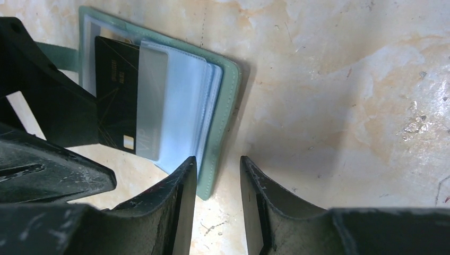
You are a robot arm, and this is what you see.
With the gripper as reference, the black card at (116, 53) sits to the left.
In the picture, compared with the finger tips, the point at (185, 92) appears higher.
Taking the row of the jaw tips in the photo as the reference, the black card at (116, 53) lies above it.
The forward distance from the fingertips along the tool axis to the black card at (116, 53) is 6 cm.
